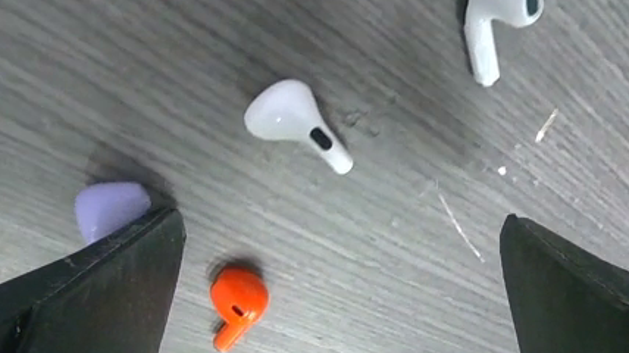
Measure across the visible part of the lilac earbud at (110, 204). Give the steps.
Real size ~ 1.8 cm
Endpoints: (76, 221), (143, 188)
Size in the image = sqrt((143 - 76)**2 + (221 - 188)**2) = 75 px
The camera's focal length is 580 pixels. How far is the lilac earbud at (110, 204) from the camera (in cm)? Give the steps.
Distance = focal length * real size / size in the image = 580 * 1.8 / 75 = 13.9 cm
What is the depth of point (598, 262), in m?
0.107
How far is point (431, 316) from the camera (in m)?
0.198
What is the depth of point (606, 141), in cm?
17.0
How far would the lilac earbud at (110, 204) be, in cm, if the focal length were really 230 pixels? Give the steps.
Distance = focal length * real size / size in the image = 230 * 1.8 / 75 = 5.5 cm
